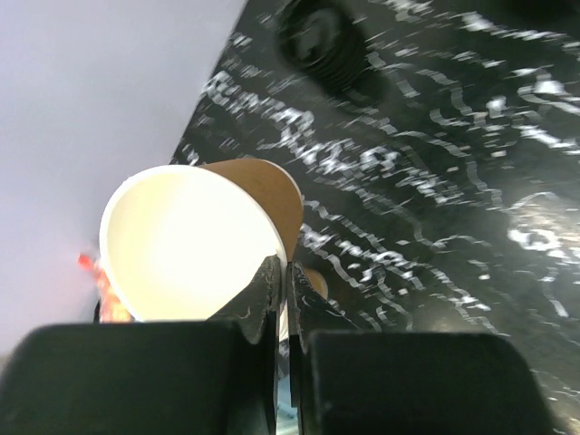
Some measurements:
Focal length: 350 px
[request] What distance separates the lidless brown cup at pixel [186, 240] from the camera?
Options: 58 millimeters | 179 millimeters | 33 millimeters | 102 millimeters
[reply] 179 millimeters
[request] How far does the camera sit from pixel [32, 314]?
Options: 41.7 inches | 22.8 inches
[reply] 22.8 inches
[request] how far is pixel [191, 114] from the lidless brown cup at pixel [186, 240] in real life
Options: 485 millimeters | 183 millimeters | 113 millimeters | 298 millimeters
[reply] 485 millimeters
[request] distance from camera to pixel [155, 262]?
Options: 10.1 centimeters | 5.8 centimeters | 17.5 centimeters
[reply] 17.5 centimeters
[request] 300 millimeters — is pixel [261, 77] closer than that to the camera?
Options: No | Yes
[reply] No
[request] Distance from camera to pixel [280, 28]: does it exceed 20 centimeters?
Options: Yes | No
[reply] Yes
